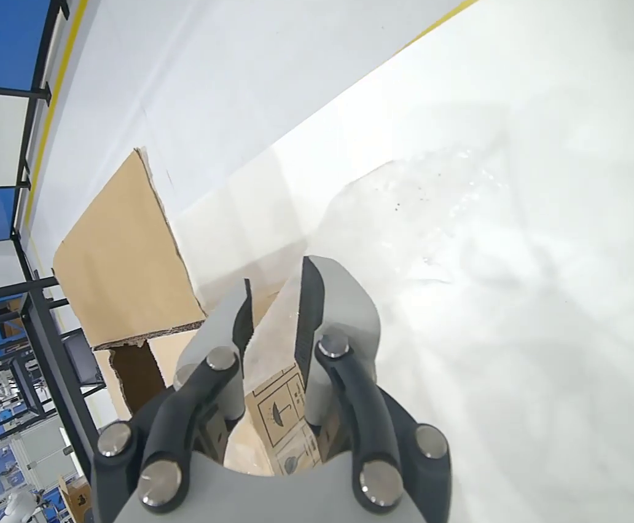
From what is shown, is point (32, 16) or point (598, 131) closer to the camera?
point (598, 131)

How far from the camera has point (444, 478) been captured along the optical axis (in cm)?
6.4

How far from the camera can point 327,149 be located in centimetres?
28.1

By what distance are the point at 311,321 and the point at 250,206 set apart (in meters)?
0.271

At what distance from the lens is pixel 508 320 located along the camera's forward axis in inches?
9.26

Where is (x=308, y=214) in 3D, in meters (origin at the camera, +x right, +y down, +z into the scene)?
(-0.010, -0.045, 0.309)

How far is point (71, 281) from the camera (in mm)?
292

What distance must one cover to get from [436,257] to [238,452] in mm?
210

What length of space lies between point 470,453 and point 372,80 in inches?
13.54

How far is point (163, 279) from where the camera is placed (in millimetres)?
187

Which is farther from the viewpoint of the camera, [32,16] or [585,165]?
[32,16]

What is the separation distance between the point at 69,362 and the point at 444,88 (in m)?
0.878

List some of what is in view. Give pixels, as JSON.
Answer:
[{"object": "clear plastic bag", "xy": [391, 218]}]

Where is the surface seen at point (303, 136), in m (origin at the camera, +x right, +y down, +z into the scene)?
(-0.014, -0.120, 0.289)

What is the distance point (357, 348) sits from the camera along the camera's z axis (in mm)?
90

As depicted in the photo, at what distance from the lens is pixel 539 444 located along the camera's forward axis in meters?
0.244

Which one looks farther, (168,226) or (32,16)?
(32,16)

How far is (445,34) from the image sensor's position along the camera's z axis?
0.693 ft
